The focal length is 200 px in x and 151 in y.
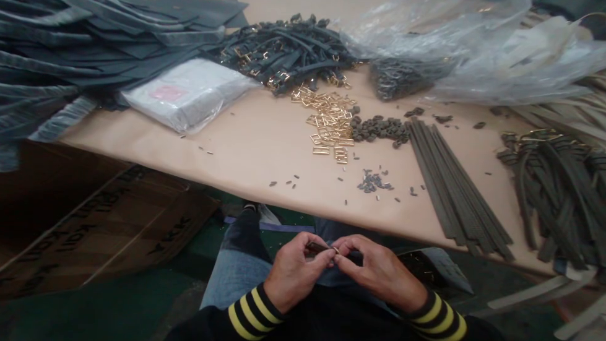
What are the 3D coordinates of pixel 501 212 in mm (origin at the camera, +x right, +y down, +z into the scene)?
(305, 88, 300)

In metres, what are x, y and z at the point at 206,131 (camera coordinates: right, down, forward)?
(-0.185, -0.096, 0.388)

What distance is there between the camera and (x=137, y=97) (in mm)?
382

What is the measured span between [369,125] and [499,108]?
31.9 centimetres

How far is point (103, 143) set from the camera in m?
0.354

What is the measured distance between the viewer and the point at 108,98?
411mm

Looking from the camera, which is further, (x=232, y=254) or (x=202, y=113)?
(x=232, y=254)

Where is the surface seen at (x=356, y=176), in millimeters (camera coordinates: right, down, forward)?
(91, 15, 334)

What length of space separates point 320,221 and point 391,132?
26.1cm

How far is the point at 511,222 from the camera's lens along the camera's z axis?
29.0cm

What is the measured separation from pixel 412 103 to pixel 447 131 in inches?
4.45

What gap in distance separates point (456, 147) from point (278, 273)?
1.391 feet

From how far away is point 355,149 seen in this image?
373 millimetres

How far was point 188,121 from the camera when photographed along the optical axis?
380 mm

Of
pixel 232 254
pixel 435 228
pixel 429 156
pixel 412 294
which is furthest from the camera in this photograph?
pixel 232 254

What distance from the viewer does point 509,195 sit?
0.325 m

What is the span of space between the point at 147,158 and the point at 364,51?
0.562 metres

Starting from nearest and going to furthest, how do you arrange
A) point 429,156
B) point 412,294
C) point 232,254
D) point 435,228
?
point 412,294
point 435,228
point 429,156
point 232,254

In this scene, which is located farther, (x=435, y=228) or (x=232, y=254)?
(x=232, y=254)

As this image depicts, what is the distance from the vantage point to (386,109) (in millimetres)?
445

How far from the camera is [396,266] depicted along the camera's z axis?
8.04 inches

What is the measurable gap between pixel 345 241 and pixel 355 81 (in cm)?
49.5
